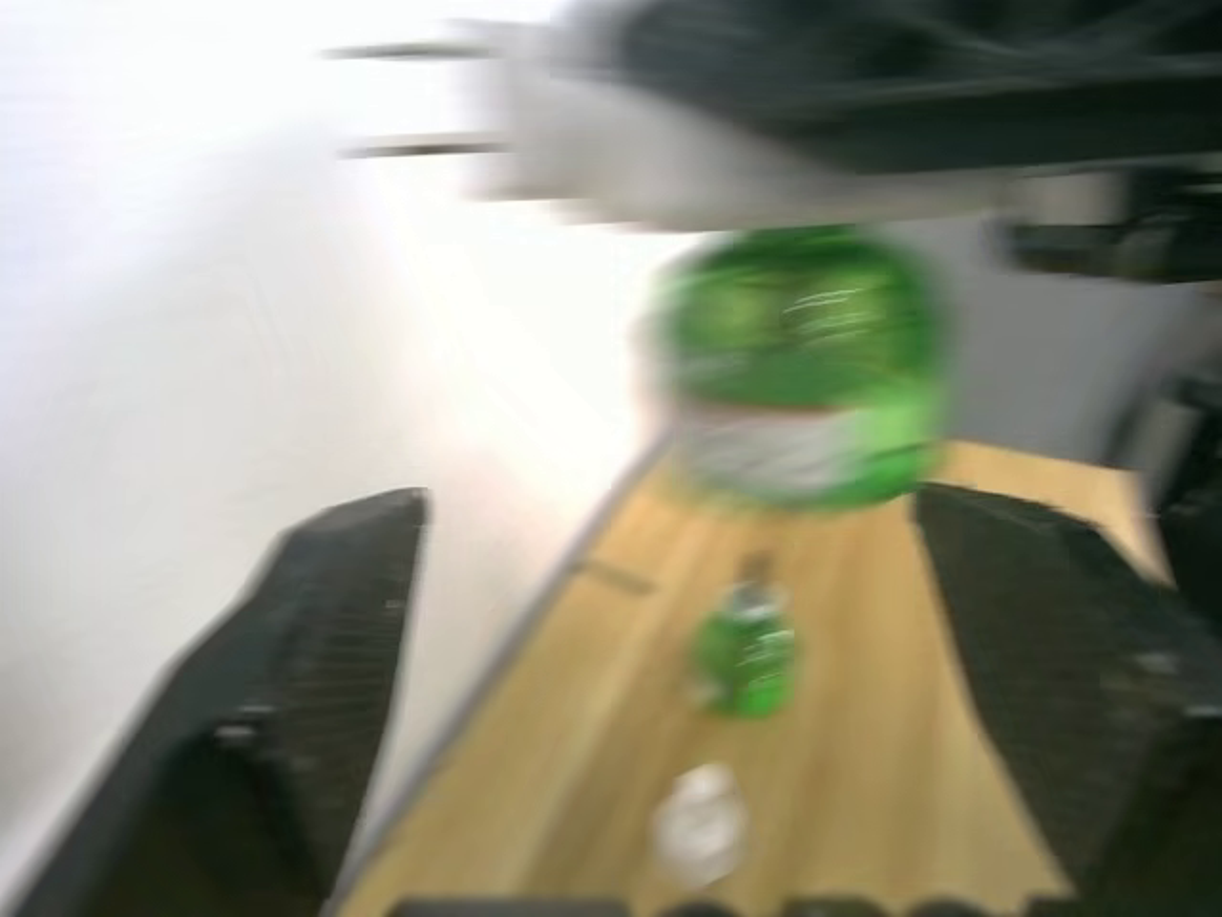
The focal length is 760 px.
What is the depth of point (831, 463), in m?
0.105
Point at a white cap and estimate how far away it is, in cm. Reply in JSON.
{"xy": [697, 824], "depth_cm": 26.5}
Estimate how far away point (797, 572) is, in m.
0.391
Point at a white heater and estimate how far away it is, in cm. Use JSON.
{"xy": [764, 161], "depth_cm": 7.6}
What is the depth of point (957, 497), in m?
0.095
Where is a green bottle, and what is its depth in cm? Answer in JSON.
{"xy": [802, 365], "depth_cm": 10.1}
